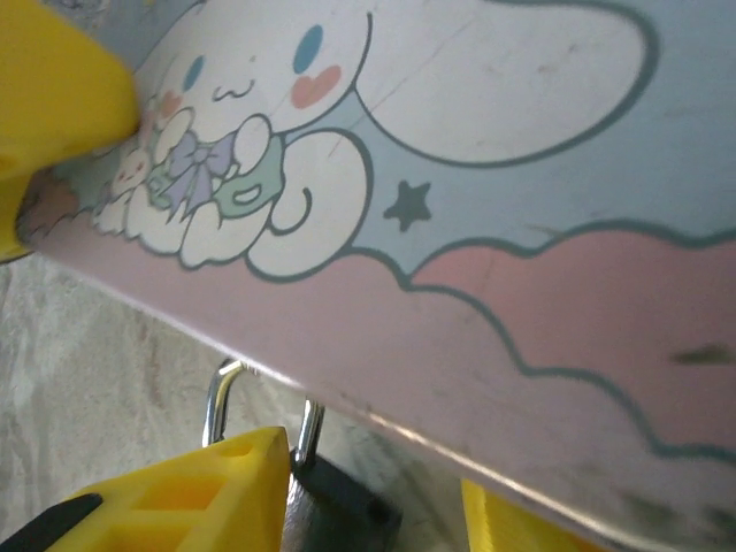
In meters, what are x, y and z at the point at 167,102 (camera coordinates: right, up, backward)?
(-0.041, 0.036, -0.091)

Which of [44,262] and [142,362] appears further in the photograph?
[44,262]

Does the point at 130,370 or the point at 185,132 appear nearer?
the point at 185,132

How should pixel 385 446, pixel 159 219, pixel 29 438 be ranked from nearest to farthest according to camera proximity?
pixel 159 219 < pixel 385 446 < pixel 29 438

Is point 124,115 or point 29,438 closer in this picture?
point 124,115

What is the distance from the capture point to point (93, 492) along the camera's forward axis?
6.5cm

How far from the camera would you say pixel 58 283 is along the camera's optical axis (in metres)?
0.291

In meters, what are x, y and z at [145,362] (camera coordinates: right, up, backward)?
(-0.102, -0.039, -0.202)

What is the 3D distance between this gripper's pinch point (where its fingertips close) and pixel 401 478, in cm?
3.0

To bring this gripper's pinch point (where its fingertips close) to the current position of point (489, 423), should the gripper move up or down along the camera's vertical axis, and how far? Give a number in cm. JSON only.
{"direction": "up", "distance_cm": 1.9}

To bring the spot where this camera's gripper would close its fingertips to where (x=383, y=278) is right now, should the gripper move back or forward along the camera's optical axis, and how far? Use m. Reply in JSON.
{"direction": "back", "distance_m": 0.033}

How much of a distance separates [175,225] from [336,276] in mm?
36

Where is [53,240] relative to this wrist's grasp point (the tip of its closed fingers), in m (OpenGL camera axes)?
(-0.078, 0.044, -0.014)

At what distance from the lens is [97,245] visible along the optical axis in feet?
0.309

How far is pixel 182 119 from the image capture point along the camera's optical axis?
0.086 metres

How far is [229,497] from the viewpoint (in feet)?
0.210

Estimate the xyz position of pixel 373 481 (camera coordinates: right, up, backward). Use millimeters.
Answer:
(1, -55, -121)

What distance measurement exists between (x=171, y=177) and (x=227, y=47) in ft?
0.088

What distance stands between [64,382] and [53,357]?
28mm

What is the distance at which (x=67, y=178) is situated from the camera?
11.0 centimetres

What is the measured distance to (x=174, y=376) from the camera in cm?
18.7

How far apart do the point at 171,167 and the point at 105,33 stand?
7.7cm

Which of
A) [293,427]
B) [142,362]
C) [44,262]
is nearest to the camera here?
[293,427]

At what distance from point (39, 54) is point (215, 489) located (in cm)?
8.1

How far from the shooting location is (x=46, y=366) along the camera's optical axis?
0.262 m

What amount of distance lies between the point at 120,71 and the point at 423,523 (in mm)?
124

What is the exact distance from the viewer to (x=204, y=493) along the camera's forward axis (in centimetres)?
7.3
